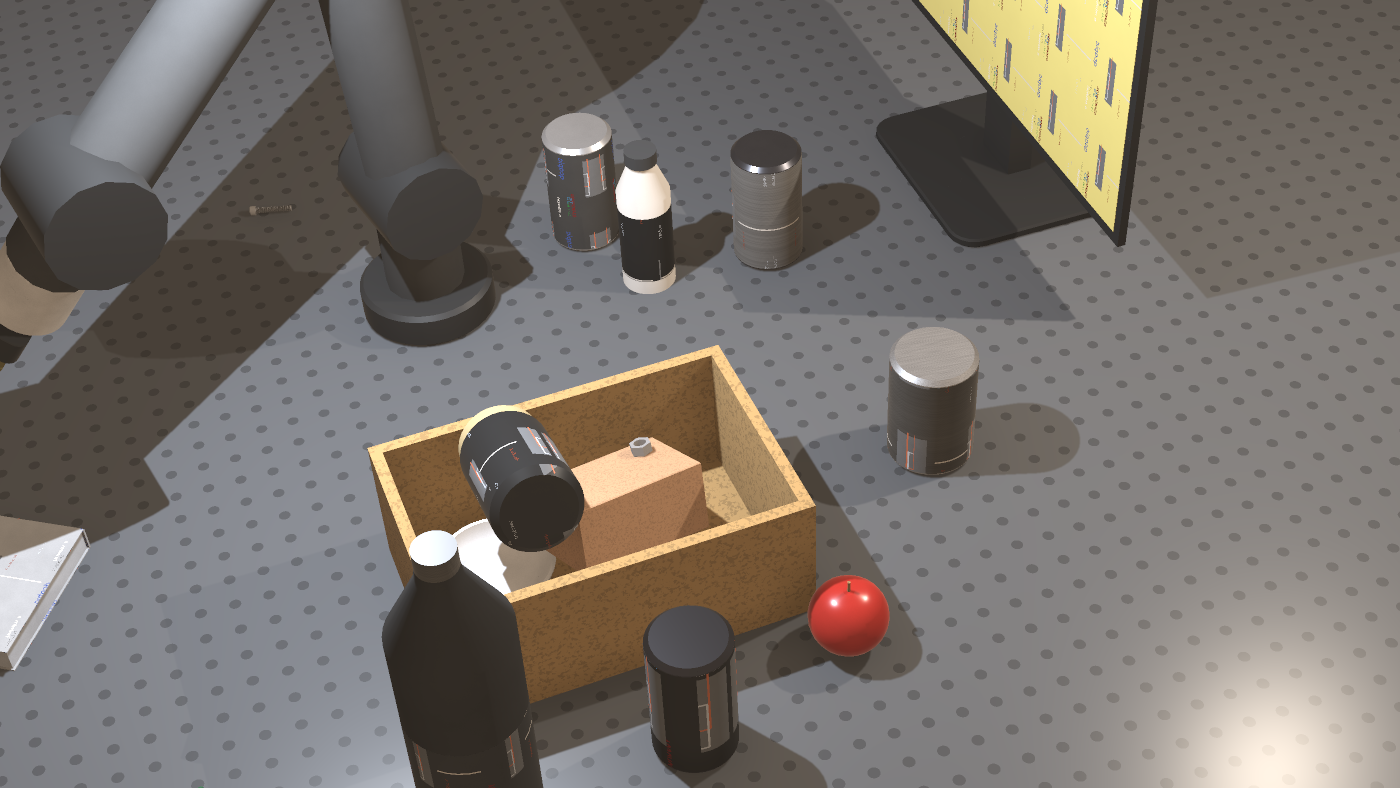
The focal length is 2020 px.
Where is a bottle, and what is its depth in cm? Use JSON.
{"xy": [645, 221], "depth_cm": 184.6}
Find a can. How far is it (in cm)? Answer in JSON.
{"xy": [767, 199], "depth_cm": 186.1}
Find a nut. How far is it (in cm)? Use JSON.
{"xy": [640, 447], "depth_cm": 162.6}
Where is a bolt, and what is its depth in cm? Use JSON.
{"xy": [269, 209], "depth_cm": 201.6}
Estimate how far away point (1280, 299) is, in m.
1.864
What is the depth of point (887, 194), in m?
2.002
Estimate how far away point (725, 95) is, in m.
2.137
